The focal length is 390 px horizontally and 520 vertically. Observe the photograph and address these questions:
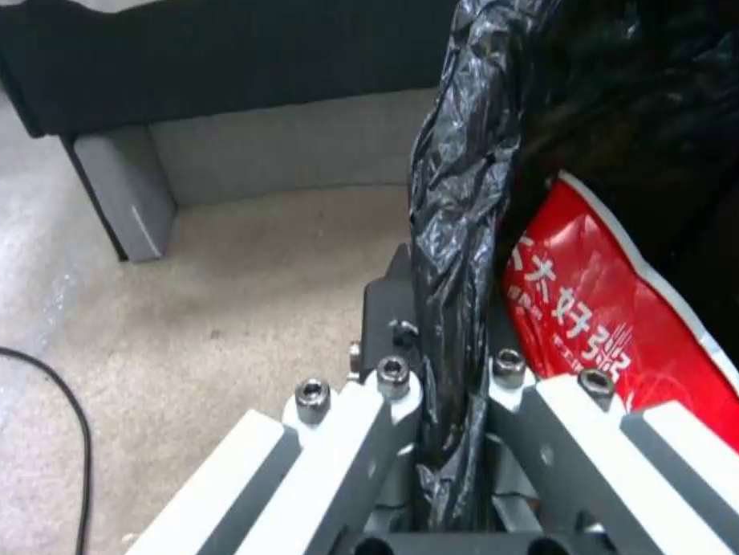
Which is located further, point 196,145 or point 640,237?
point 196,145

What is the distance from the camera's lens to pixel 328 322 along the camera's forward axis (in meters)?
0.55

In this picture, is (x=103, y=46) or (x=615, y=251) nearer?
(x=615, y=251)

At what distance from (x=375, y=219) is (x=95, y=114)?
1.368 feet

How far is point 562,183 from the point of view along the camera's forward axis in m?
0.20

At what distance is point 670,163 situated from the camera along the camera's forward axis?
0.19 m

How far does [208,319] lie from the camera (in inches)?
22.48

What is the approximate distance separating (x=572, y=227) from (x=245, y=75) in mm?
429

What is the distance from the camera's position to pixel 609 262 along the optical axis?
0.20 m

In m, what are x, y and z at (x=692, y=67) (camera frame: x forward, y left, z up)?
(0.158, -0.133, 0.065)

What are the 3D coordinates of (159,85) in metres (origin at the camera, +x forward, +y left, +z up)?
(0.486, 0.265, 0.181)

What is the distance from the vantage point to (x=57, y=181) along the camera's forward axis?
0.81 metres

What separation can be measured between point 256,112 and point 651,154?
59.7 cm

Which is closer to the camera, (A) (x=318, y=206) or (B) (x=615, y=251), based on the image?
(B) (x=615, y=251)

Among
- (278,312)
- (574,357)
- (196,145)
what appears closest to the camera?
(574,357)

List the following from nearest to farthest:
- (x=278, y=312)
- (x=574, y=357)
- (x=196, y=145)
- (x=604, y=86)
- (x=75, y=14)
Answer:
(x=604, y=86)
(x=574, y=357)
(x=75, y=14)
(x=278, y=312)
(x=196, y=145)

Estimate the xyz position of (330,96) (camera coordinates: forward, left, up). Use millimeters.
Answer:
(528, 54, 184)

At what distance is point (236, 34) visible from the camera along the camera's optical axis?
18.22 inches

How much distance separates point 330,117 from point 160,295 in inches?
13.89

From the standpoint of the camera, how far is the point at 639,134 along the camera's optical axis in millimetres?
180

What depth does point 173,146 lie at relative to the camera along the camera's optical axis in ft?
2.22

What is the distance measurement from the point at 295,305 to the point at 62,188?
58.8cm

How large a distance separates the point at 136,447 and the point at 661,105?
54.0 centimetres
